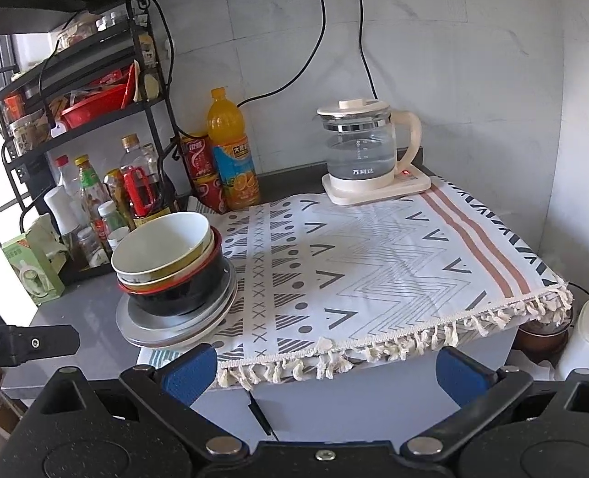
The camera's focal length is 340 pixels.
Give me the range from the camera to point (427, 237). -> About 55.5 cm.
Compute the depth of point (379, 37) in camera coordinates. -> About 69.1 cm.
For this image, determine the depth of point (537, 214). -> About 101.2 cm.
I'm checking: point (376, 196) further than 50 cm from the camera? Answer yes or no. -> Yes.
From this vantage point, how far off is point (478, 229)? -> About 54.5 cm.
